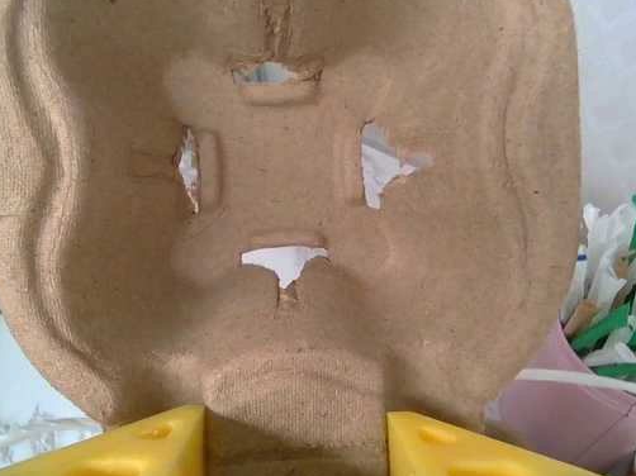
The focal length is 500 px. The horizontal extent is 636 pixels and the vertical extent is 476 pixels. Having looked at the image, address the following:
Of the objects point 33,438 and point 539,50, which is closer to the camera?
point 539,50

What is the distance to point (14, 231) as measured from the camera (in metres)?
0.082

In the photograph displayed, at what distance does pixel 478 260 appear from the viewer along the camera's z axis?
9.8 centimetres

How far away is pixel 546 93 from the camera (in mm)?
89

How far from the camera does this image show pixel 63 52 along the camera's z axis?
0.085m

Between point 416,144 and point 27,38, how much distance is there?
3.01 inches

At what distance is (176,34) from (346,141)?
44 millimetres

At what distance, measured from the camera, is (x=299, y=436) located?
0.087m

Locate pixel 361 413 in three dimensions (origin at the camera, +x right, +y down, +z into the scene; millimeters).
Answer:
(8, 31, 88)

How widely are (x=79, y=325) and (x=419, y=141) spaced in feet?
0.253

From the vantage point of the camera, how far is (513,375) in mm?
95

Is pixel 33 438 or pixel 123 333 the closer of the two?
pixel 123 333

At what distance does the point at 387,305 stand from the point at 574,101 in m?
0.052

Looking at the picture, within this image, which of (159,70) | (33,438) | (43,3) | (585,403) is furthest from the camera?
(33,438)

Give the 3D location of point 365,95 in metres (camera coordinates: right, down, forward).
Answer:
(0.011, -0.033, 0.115)

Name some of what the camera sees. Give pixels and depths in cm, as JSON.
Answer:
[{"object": "brown moulded-pulp cup carrier", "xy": [269, 99], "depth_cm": 11.6}]

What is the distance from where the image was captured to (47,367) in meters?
0.084

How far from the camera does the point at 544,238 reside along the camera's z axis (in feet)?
0.299
